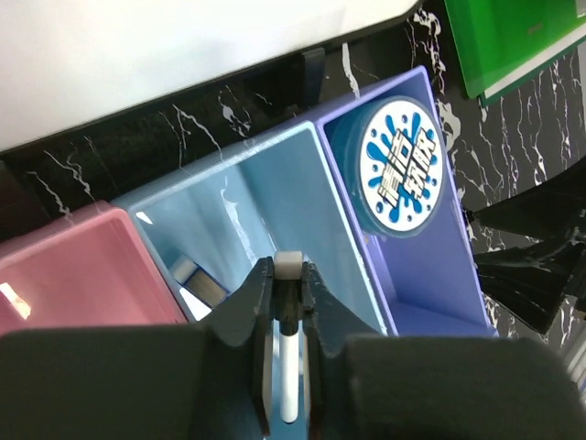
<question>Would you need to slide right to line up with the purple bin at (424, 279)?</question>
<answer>yep</answer>
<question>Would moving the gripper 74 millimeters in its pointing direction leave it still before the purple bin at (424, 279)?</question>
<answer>nope</answer>
